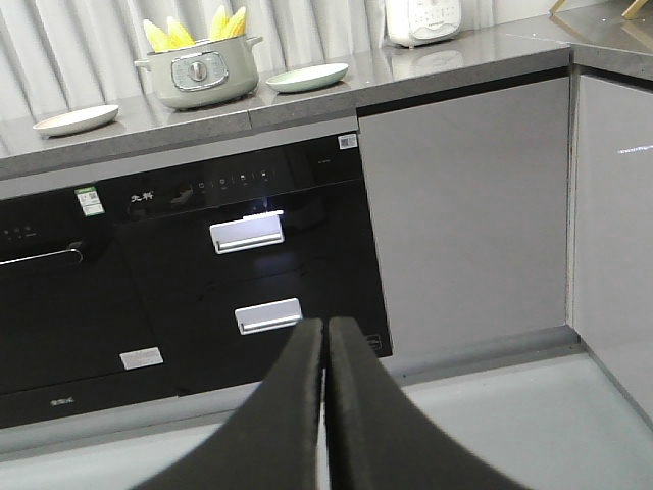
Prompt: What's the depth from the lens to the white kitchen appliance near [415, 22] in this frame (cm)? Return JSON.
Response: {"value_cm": 142.5}

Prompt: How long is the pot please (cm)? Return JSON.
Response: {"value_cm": 23.9}

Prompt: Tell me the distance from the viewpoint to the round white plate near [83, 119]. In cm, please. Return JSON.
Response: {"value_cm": 116.3}

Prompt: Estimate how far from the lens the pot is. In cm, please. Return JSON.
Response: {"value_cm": 112.1}

